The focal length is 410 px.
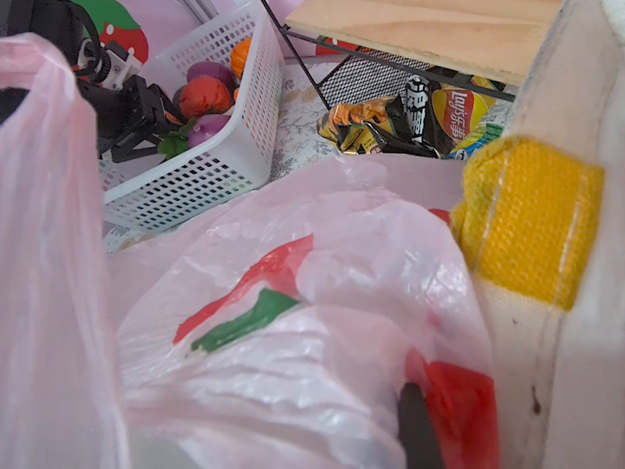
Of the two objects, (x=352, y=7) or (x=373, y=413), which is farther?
(x=352, y=7)

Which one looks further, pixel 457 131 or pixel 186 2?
pixel 186 2

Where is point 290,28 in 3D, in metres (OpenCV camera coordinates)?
(-0.019, -0.174, 0.363)

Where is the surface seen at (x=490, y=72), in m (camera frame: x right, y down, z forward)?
(0.087, -0.074, 0.182)

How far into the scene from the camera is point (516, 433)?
81 mm

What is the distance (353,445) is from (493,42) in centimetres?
18.7

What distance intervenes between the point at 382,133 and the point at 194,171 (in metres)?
0.253

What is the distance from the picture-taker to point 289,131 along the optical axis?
0.583 m

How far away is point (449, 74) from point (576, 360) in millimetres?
180

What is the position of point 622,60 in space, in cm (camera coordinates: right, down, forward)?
(9.7, -5.0, 10.6)

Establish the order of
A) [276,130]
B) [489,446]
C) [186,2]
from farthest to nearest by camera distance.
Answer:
[186,2] → [276,130] → [489,446]

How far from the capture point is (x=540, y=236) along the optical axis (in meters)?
0.087

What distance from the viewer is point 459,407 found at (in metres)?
0.085

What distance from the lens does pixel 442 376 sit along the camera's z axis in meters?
0.088

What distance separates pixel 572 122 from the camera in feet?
0.308

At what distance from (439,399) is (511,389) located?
1.5 centimetres

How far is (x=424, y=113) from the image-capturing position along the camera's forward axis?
320 mm

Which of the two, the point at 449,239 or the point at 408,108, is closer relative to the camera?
the point at 449,239

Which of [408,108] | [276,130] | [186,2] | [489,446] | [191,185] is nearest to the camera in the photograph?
[489,446]

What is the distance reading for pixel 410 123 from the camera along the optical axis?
32.2 cm

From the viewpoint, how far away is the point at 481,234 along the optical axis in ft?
0.284

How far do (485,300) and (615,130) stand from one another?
0.217ft

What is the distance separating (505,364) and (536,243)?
1.02 inches
